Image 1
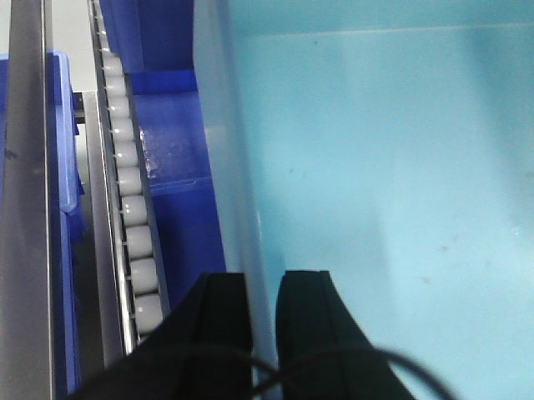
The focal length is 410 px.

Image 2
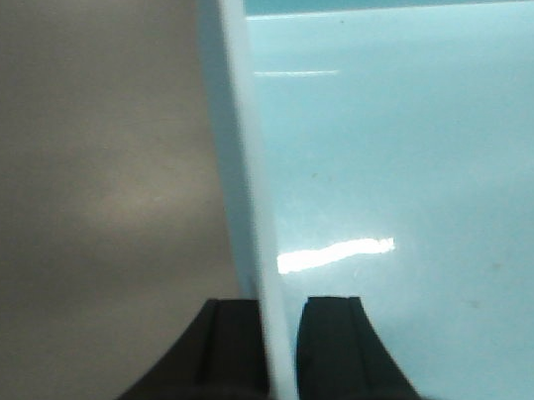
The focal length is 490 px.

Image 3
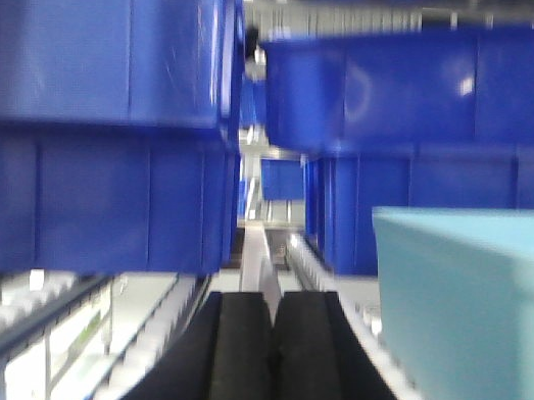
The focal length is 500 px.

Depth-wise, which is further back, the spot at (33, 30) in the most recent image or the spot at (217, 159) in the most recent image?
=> The spot at (217, 159) in the most recent image.
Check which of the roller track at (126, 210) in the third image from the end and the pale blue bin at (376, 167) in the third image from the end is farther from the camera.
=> The roller track.
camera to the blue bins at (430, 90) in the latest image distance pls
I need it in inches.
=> 27.5 inches.
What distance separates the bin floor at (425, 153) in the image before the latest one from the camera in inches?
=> 7.8 inches.
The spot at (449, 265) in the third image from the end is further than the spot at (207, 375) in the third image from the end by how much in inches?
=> 5.1 inches.
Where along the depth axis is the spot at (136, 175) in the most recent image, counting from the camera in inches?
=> 23.8 inches.
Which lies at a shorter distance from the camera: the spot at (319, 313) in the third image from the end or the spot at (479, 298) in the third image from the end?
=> The spot at (319, 313) in the third image from the end.
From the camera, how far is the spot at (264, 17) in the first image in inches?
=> 8.1 inches.
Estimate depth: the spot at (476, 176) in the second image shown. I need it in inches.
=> 7.9 inches.
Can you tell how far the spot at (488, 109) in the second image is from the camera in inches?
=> 8.2 inches.
